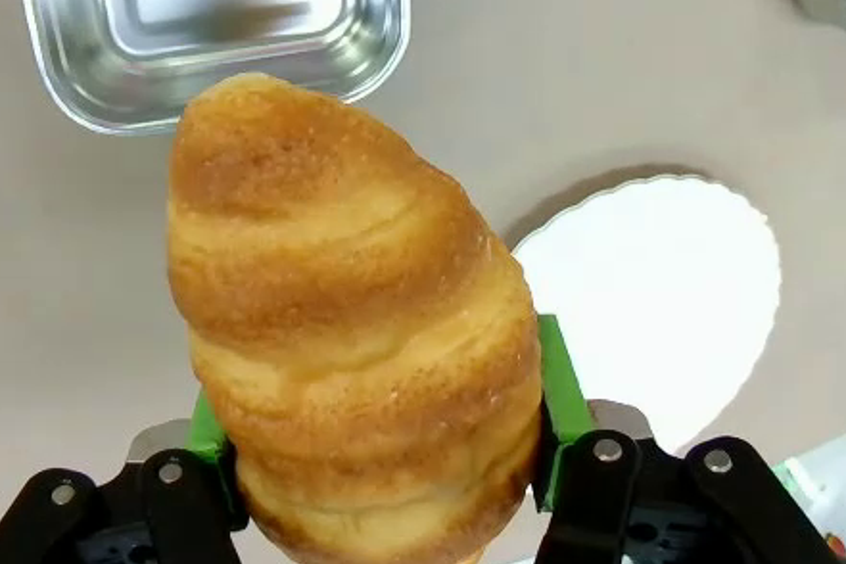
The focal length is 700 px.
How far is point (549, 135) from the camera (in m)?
0.320
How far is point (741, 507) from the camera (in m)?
0.081
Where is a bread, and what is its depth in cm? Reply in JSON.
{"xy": [352, 302], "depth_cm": 9.0}
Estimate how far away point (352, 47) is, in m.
0.258
